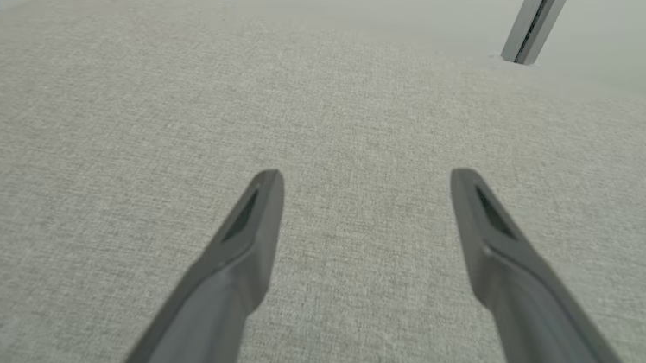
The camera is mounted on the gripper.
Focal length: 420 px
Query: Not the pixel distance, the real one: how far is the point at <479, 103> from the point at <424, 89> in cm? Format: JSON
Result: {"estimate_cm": 4}
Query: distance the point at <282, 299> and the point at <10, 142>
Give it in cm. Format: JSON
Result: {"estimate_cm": 17}
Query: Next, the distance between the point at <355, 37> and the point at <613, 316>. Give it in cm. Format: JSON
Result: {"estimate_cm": 32}
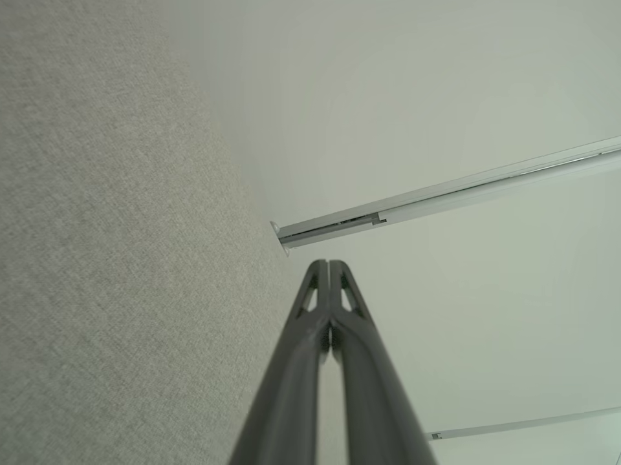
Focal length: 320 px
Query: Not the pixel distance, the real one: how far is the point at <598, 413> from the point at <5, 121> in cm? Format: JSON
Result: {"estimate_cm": 172}
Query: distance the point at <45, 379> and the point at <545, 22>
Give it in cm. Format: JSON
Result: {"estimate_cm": 83}
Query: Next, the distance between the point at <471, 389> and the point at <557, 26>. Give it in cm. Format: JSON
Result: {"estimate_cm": 109}
